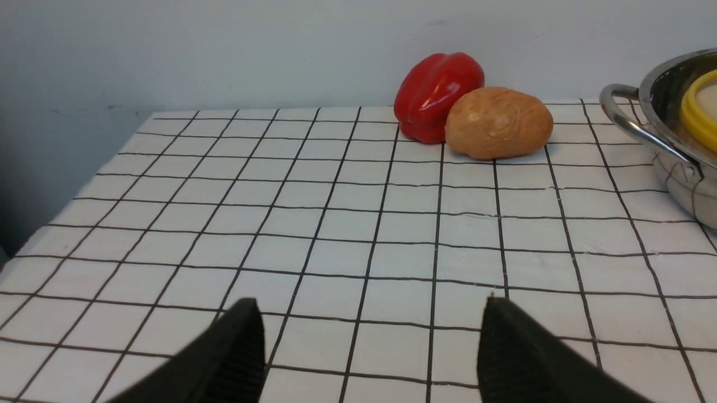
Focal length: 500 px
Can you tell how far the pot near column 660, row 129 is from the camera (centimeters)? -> around 34.3 cm
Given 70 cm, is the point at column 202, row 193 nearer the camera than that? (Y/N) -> Y
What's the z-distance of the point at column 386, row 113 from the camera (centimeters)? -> around 55.0 cm
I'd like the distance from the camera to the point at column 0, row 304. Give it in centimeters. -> around 35.2 cm
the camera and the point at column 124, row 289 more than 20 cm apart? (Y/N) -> Y
